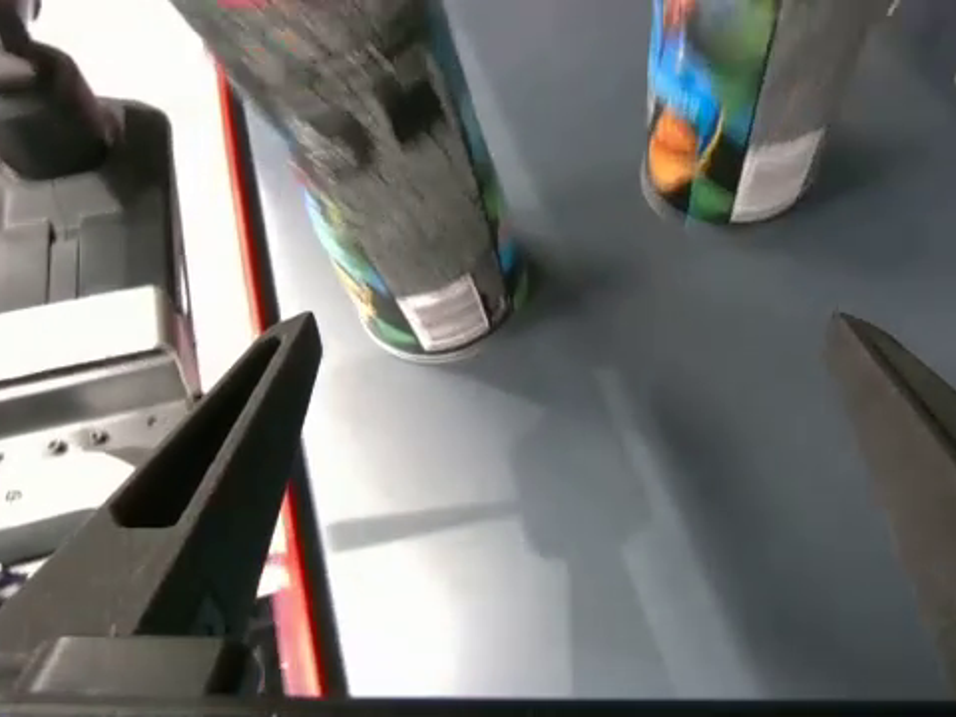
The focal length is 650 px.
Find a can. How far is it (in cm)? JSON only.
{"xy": [345, 68], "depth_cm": 12.9}
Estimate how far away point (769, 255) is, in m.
0.247
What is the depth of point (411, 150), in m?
0.152
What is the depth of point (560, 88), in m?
0.305
